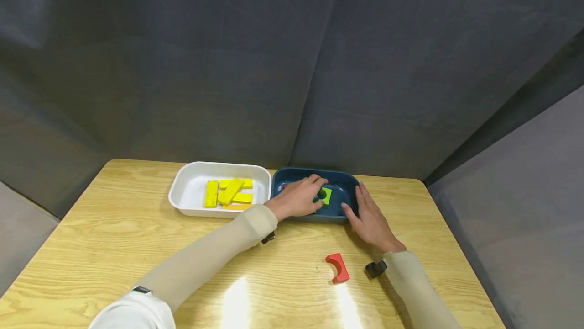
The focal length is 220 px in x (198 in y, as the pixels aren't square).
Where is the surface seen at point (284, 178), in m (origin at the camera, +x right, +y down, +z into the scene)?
(0.002, 0.045, 0.638)

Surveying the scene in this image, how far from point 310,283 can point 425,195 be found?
1.547 feet

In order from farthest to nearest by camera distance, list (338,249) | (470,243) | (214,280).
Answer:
(470,243) → (338,249) → (214,280)

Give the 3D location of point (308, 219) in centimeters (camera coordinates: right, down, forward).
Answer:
(6.3, 16.2, 58.9)

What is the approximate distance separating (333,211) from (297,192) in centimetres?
19.5

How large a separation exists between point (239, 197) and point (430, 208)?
0.56 meters

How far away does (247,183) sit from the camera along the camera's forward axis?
641 mm

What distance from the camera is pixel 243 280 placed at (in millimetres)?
474

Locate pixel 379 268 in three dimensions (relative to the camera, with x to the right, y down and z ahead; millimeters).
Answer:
(196, 238, 458)

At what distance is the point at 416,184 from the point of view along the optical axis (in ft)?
2.38

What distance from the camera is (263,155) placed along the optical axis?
0.66 m

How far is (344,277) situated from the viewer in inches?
18.65

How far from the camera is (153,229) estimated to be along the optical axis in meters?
0.54

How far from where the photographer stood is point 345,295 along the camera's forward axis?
47.3cm

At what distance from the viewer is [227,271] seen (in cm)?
48.8

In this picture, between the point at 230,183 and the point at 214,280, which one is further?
the point at 230,183

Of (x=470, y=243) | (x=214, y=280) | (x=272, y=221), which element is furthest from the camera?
(x=470, y=243)

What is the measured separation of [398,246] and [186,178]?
53.4 centimetres

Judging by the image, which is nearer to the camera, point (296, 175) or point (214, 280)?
point (214, 280)

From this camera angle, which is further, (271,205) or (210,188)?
(210,188)

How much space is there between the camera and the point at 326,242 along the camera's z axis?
1.811ft

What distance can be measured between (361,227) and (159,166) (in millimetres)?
606

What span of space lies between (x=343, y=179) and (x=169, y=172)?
1.698 ft
